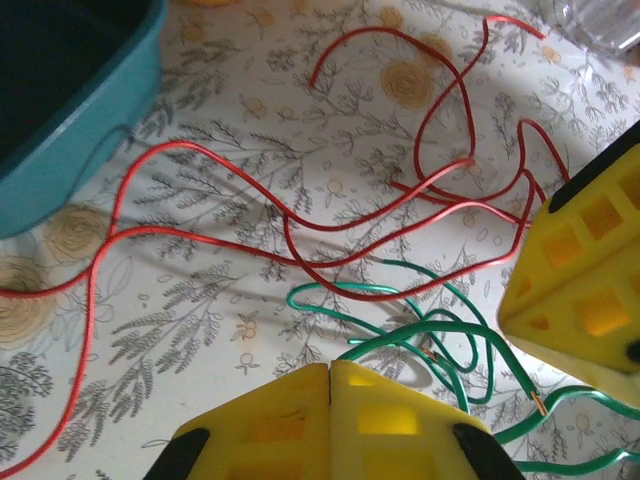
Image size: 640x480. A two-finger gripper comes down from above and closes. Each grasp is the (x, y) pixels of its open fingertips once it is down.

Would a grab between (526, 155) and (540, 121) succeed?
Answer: Yes

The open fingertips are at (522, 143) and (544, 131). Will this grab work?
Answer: Yes

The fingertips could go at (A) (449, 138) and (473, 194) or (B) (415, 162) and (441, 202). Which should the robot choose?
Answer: B

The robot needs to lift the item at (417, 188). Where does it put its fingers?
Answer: [[424, 158], [449, 193]]

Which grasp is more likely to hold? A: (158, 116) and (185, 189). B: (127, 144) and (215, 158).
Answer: A

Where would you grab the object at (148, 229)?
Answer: [[85, 231], [168, 234]]

